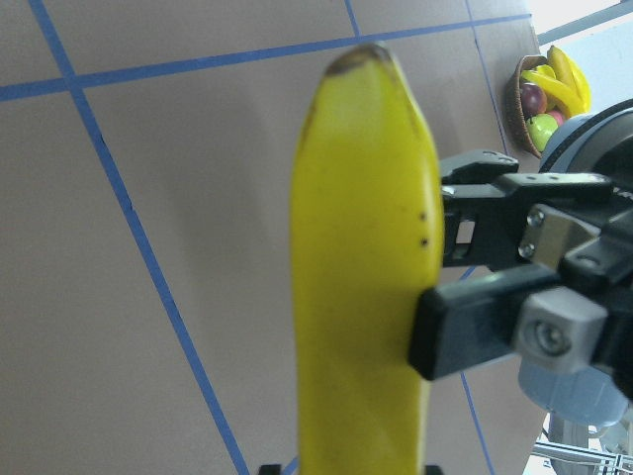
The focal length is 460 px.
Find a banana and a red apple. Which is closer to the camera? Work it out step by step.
Banana: at (368, 217), depth ≈ 10.6 cm
Red apple: at (532, 96), depth ≈ 94.6 cm
Comparison: 10.6 < 94.6
Answer: banana
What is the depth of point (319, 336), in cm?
11.9
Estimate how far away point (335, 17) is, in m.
0.588
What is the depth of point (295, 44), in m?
0.530
